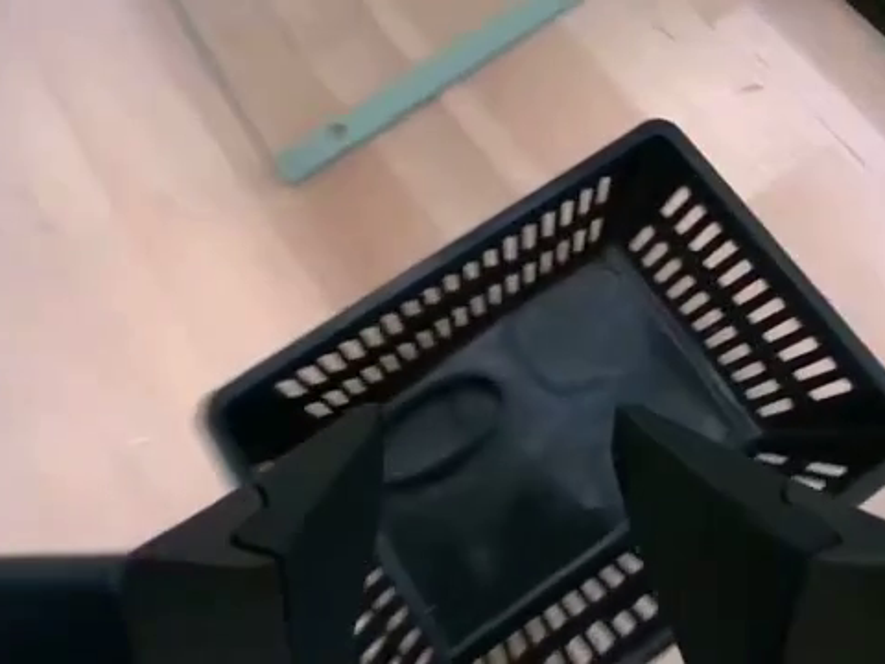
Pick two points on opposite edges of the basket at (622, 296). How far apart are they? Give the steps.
True size ≈ 15.3 cm
Opposite edges: (379, 560), (802, 278)
Apparent size = sqrt((802 - 379)^2 + (560 - 278)^2) = 508 px
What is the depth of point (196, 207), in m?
0.23
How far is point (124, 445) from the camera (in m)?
0.21
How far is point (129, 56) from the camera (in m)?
0.25
